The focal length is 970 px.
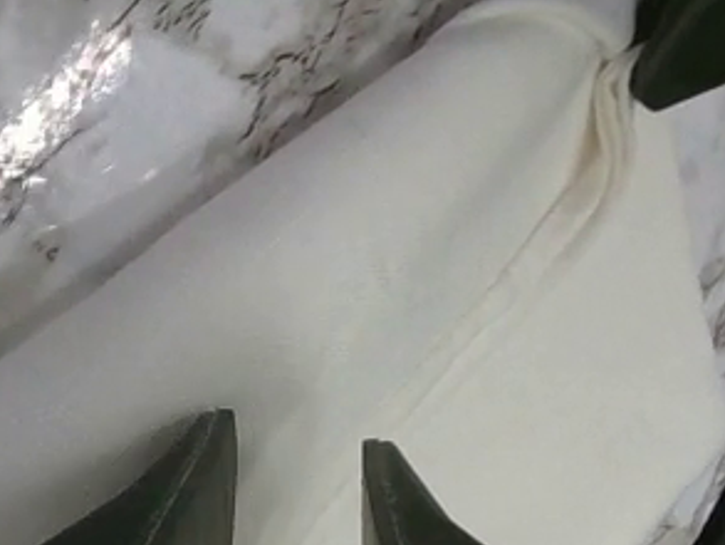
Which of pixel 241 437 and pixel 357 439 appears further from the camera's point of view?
pixel 357 439

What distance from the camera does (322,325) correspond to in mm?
187

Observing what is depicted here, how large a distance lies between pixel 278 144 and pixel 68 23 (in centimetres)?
4.7

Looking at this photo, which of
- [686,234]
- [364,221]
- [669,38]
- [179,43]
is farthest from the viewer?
[686,234]

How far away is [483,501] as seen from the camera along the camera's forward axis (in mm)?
244

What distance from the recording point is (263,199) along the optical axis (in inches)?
7.04

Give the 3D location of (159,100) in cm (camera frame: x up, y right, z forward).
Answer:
(2.9, -3.5, 16.8)

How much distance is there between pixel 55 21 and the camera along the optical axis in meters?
0.153

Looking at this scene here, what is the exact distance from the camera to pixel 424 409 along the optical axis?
0.223 m

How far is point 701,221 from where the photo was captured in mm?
309

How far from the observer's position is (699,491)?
0.345 metres

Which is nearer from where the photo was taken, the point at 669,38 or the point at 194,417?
the point at 194,417

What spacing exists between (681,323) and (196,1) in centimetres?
18.6

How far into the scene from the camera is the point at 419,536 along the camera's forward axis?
99mm

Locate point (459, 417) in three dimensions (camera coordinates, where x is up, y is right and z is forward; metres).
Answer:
(-0.035, 0.023, 0.231)

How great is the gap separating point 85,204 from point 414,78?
0.074 metres

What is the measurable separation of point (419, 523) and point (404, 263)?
3.94 inches

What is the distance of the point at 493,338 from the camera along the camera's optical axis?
233 mm

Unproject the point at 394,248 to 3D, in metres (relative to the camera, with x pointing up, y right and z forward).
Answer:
(0.005, 0.006, 0.196)

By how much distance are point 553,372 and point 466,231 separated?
0.196ft

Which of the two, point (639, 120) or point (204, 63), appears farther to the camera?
point (639, 120)

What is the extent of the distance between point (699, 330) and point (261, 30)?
0.185 meters

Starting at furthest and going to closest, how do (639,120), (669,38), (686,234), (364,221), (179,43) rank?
(686,234), (639,120), (669,38), (364,221), (179,43)
